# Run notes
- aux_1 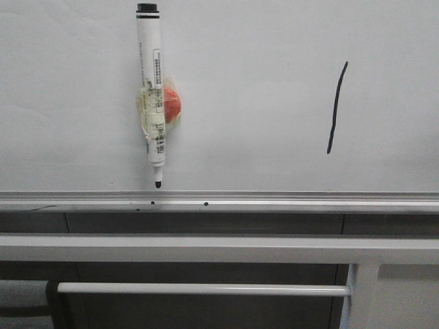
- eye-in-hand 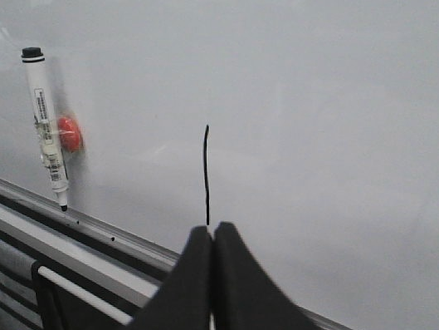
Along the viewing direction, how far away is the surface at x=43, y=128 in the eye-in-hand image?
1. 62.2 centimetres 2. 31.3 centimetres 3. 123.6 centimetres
2
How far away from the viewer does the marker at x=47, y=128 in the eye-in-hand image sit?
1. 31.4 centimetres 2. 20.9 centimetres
1
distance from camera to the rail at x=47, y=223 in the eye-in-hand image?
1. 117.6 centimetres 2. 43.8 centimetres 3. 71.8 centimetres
2
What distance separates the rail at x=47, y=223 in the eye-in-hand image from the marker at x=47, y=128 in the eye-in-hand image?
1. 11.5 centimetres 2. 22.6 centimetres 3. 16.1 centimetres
3
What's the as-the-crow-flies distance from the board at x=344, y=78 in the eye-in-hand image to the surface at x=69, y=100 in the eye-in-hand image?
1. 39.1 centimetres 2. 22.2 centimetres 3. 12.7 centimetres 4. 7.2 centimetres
2
